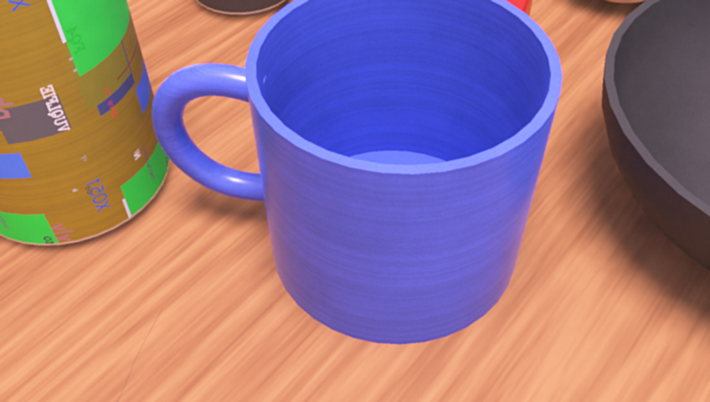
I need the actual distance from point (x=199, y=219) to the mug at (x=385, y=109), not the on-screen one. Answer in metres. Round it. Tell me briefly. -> Close to 0.08 m.
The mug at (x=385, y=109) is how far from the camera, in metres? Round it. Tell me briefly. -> Around 0.27 m.
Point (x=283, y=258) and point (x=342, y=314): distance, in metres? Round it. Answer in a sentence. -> It comes to 0.03 m.
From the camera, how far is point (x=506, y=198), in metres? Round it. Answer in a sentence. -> It's about 0.20 m away.
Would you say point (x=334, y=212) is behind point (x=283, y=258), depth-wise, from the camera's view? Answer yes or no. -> no
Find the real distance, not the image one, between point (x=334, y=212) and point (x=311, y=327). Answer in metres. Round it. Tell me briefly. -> Somewhere around 0.06 m.
